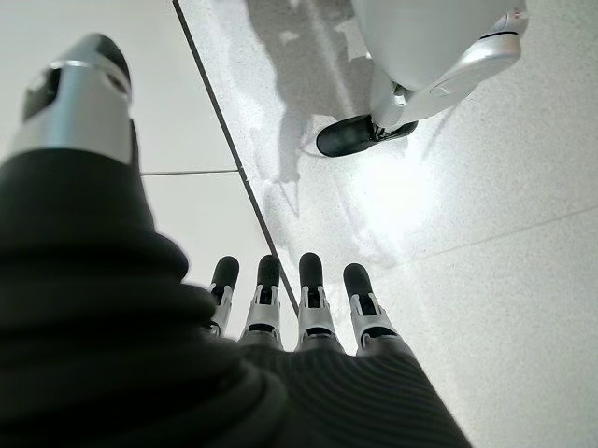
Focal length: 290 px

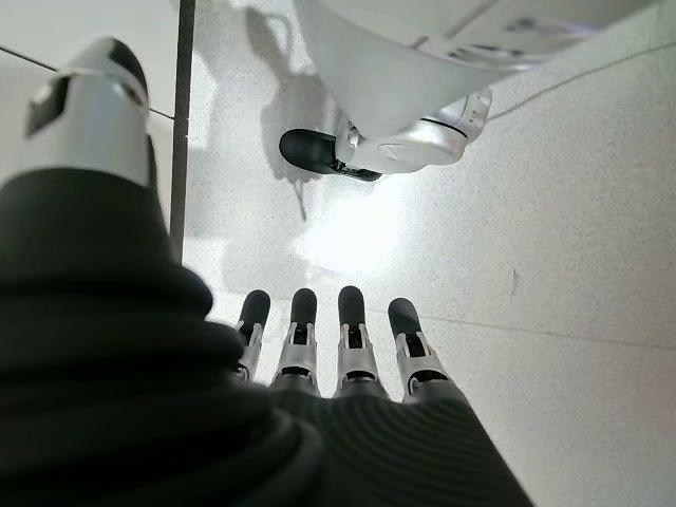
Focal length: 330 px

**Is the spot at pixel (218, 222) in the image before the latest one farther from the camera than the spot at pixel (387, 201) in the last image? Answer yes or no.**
No.

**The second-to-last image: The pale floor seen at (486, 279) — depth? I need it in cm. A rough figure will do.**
About 57 centimeters.

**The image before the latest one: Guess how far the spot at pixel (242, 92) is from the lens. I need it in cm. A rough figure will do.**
About 60 centimeters.

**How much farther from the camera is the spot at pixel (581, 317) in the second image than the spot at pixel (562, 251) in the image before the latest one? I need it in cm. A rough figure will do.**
8 centimeters.

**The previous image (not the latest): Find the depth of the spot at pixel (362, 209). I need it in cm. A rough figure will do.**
About 59 centimeters.

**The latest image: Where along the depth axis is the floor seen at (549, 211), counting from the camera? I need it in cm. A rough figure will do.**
About 59 centimeters.

